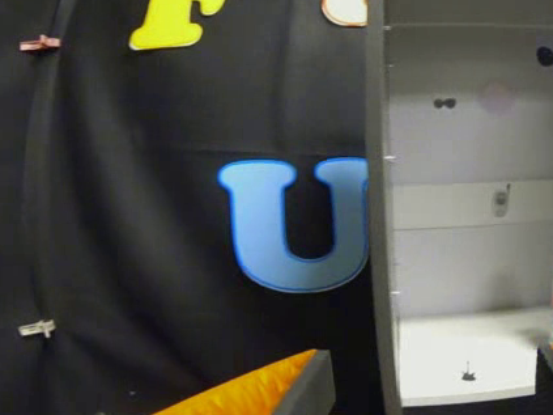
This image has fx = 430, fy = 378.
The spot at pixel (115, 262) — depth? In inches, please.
The scene depth at the spot at pixel (115, 262) is 34.2 in.

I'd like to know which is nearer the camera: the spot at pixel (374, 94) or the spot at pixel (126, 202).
Weighing the spot at pixel (374, 94) against the spot at pixel (126, 202) for camera distance, the nearer is the spot at pixel (374, 94).

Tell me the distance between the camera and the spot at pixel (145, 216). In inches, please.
The z-distance from the camera to the spot at pixel (145, 216) is 33.5 in.

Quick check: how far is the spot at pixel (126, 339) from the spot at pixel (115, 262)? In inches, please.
Between the spot at pixel (126, 339) and the spot at pixel (115, 262), the distance is 7.9 in.

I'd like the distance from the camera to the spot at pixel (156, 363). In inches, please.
Relative to the camera, the spot at pixel (156, 363) sits at a depth of 34.6 in.

